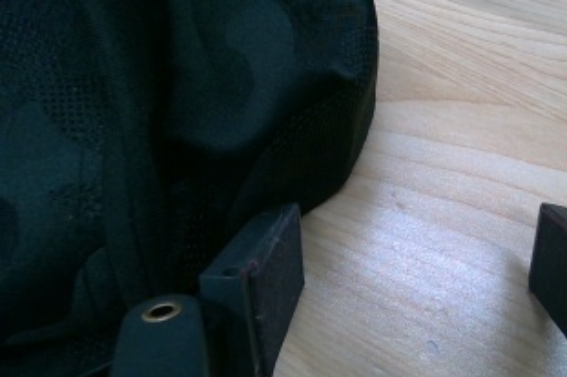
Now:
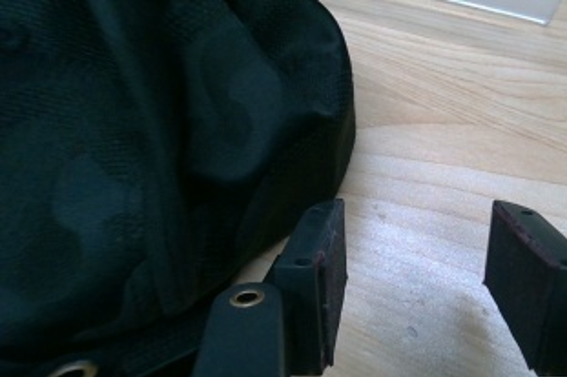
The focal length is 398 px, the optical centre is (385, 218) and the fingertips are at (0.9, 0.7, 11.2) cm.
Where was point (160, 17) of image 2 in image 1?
out of view
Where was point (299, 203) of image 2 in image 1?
[306, 184]
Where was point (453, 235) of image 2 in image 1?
[483, 234]
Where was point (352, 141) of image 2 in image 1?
[371, 115]
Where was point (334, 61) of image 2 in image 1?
[358, 13]
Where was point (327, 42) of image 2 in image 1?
out of view
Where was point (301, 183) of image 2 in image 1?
[311, 160]
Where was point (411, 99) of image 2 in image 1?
[439, 72]
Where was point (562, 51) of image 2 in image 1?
out of view
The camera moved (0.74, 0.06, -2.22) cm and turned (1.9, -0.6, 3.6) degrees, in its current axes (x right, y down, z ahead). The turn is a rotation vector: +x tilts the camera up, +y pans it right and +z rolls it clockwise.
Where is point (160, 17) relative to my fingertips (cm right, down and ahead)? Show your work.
In image 1: out of view, so can't triangulate
Depth by eye ≈ 9.9 cm
Right of the camera = (x − centre x) × depth ÷ focal length = (160 − 385) × 9.9 ÷ 398 = -5.6 cm
Down from the camera = (y − centre y) × depth ÷ focal length = (17 − 218) × 9.9 ÷ 398 = -5.0 cm
From the fingertips = (right, down, depth) − fingertips = (-5.6, -5.0, 9.9) − (0.9, 0.7, 11.2) = (-6.5, -5.7, -1.3) cm
Between the fingers? no
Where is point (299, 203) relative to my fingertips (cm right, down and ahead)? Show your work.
In image 1: (306, 184)
Lens distortion: small
Without the rotation = (306, 184) rotated by (-1.9, 0.6, -3.6) degrees = (309, 202)
Shift in x = 309 − 299 = 10 px
Pixels from centre = 309 − 385 = -76 px
Depth = (focal length × move right − pixels from centre × move ahead) ÷ shift = (398 × 0.74 − (-76) × (-2.22)) ÷ 10 = (294.52 − 168.72) ÷ 10 = 125.8 ÷ 10 = 12.6 cm
Right of the camera = (x − centre x) × depth ÷ focal length = (299 − 385) × 12.6 ÷ 398 = -2.7 cm
Down from the camera = (y − centre y) × depth ÷ focal length = (203 − 218) × 12.6 ÷ 398 = -0.5 cm
From the fingertips = (right, down, depth) − fingertips = (-2.7, -0.5, 12.6) − (0.9, 0.7, 11.2) = (-3.6, -1.2, 1.4) cm
Between the fingers? no
